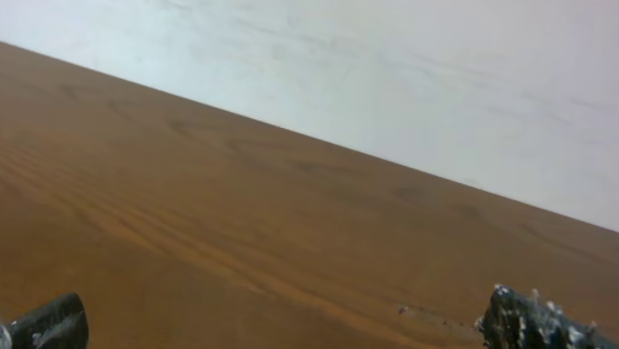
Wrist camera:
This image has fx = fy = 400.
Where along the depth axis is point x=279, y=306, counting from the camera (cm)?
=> About 31.7 cm.
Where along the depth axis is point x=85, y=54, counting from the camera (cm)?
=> About 65.6 cm.
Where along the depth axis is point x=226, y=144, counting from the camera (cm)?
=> About 53.7 cm.
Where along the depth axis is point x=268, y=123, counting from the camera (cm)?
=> About 62.8 cm.
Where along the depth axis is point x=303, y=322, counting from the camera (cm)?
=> About 30.9 cm.
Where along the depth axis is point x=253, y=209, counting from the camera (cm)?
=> About 42.4 cm.
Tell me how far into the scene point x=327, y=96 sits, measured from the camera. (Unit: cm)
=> Looks like 58.7 cm.
